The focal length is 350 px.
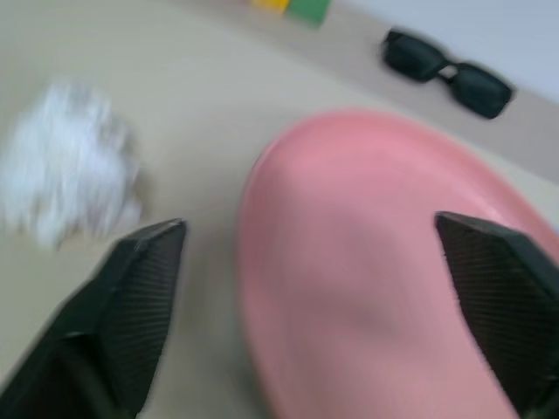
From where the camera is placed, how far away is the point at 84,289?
0.206 feet

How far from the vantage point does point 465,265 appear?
8.6cm

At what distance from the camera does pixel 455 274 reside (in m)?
0.091

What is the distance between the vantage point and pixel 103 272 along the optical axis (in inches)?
2.58

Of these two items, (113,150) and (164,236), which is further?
(113,150)

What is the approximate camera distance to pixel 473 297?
0.082 metres

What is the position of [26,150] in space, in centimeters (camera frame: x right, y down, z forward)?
(-10.0, -2.4, 13.7)

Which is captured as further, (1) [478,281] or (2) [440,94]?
(2) [440,94]

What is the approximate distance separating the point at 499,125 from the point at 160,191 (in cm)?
36.0

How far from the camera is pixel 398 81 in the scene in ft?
1.157

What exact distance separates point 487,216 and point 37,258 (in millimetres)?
250

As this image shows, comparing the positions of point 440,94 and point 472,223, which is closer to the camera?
point 472,223

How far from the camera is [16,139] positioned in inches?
5.47

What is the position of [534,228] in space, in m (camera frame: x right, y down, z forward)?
(0.164, 0.012, 0.218)

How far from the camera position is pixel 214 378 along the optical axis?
0.342ft

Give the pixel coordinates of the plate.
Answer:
(367,263)

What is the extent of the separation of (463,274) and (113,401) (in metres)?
0.083

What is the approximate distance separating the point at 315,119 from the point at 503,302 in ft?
0.464
